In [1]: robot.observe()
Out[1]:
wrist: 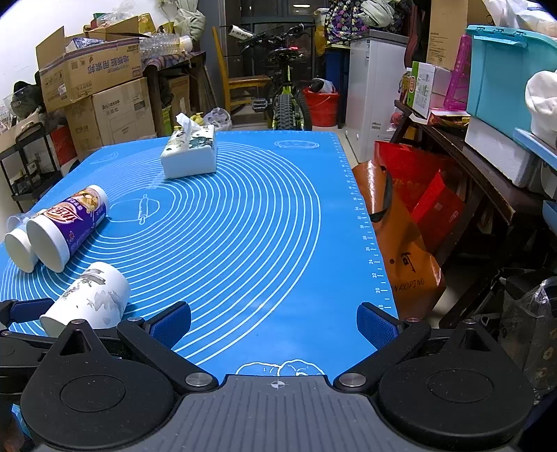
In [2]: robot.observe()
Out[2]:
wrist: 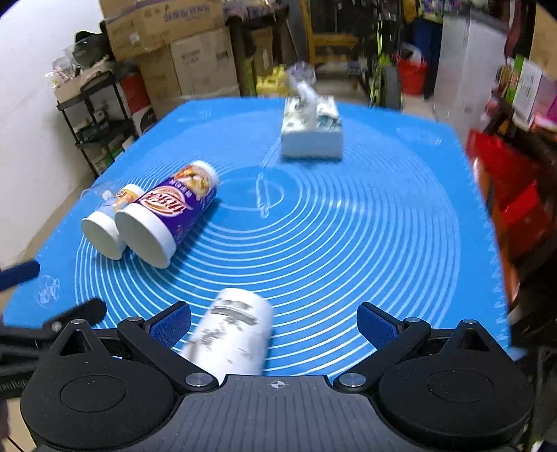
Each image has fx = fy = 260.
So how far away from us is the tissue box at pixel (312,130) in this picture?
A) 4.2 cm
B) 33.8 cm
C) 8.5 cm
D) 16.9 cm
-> B) 33.8 cm
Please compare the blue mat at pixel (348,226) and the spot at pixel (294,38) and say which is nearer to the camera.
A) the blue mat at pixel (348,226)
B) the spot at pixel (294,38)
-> A) the blue mat at pixel (348,226)
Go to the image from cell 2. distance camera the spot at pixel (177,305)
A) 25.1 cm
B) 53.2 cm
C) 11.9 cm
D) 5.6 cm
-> C) 11.9 cm
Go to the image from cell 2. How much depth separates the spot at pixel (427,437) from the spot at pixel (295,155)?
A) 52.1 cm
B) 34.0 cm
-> B) 34.0 cm
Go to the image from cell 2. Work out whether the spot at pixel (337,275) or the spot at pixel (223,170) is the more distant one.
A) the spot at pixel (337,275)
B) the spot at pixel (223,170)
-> B) the spot at pixel (223,170)
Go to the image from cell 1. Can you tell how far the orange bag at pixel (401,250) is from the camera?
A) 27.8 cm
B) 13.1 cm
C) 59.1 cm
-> C) 59.1 cm
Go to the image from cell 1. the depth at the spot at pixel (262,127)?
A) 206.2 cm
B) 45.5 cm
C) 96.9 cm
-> A) 206.2 cm
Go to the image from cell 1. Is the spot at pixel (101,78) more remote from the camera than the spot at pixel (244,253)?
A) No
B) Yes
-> B) Yes
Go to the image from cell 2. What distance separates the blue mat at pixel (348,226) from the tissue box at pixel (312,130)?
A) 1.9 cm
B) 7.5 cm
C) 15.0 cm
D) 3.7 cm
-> C) 15.0 cm
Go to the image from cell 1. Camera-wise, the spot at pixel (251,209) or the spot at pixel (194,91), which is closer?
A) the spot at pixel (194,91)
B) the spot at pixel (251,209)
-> B) the spot at pixel (251,209)
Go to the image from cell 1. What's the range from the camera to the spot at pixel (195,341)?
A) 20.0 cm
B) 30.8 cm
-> A) 20.0 cm
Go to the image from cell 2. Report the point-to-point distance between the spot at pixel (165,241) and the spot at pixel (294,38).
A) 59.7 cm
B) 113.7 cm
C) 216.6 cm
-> C) 216.6 cm
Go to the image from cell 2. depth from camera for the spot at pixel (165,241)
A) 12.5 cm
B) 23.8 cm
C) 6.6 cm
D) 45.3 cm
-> B) 23.8 cm
